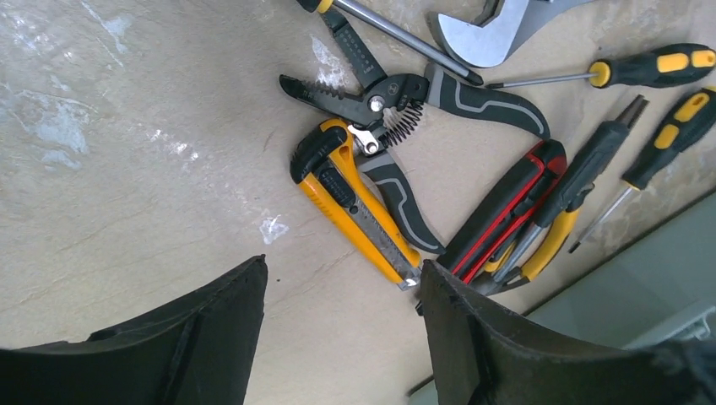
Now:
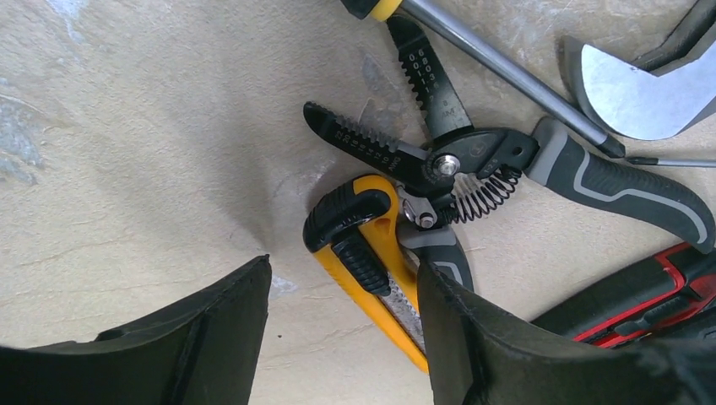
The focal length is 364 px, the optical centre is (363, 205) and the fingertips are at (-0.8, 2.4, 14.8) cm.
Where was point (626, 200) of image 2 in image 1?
[489, 109]
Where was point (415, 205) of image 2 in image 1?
[362, 137]
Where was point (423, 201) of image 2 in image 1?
[367, 133]
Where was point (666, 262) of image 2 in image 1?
[531, 156]
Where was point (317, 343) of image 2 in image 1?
[309, 281]
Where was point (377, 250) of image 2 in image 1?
[344, 173]
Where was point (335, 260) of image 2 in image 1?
[317, 186]
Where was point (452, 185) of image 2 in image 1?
[382, 118]
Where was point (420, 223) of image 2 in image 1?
[367, 150]
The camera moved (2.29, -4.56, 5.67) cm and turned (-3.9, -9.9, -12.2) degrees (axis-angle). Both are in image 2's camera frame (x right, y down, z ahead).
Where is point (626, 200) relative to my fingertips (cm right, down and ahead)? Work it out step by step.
In image 1: (489, 109)
Lens distortion: small
Corrected for the turn = (489, 109) rotated by (3.9, 9.9, 12.2) degrees = (590, 112)
Parallax in y = 112 − 200 = -88 px
Pixels from centre = 112 − 205 = -93 px
Depth = (focal length × move down − pixels from centre × move ahead) / parallax = (364 × (-4.56) − (-93) × 5.67) / (-88) = (-1659.84 − (-527.31)) / (-88) = -1132.53 / (-88) = 12.9 cm
Right of the camera ≈ 9.5 cm
Down from the camera ≈ -0.2 cm
Offset = (right, down, depth) − fingertips = (9.5, -0.2, 12.9) − (-0.8, 2.4, 14.8) = (10.3, -2.6, -1.9) cm
Between the fingers? no
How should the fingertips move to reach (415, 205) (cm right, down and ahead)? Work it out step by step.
In image 1: (362, 137)
Lens distortion: small
Corrected for the turn = (362, 137) rotated by (3.9, 9.9, 12.2) degrees = (443, 118)
Parallax in y = 118 − 205 = -87 px
Pixels from centre = 118 − 205 = -87 px
Depth = (focal length × move down − pixels from centre × move ahead) / parallax = (364 × (-4.56) − (-87) × 5.67) / (-87) = (-1659.84 − (-493.29)) / (-87) = -1166.55 / (-87) = 13.4 cm
Right of the camera = (x − centre x) × depth / focal length = (415 − 363) × 13.4 / 364 = 1.9 cm
Down from the camera = (y − centre y) × depth / focal length = (205 − 205) × 13.4 / 364 = 0.0 cm
Offset = (right, down, depth) − fingertips = (1.9, 0.0, 13.4) − (-0.8, 2.4, 14.8) = (2.7, -2.4, -1.4) cm
Between the fingers? no
